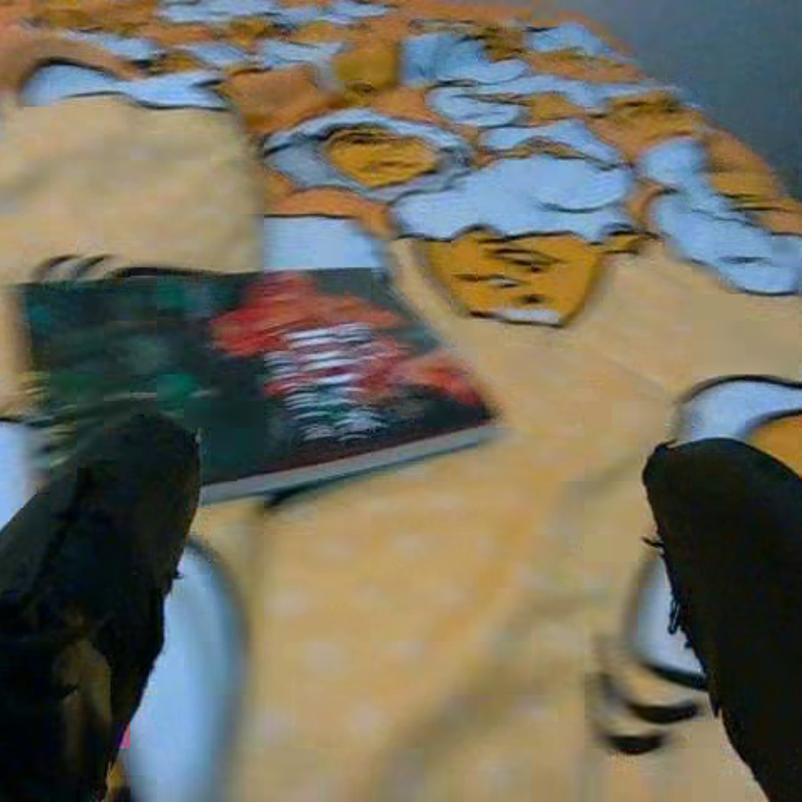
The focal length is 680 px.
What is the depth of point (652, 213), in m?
0.53
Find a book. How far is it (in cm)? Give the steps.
Pixel: (306, 375)
Edges: (32, 398), (465, 368)
Size in the image = sqrt((465 - 32)^2 + (398 - 368)^2) = 434 px
True size ≈ 20.0 cm
Depth = focal length * true size / size in the image = 680 * 20.0 / 434 = 31.3 cm
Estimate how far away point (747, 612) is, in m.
0.08
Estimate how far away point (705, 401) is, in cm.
35.0
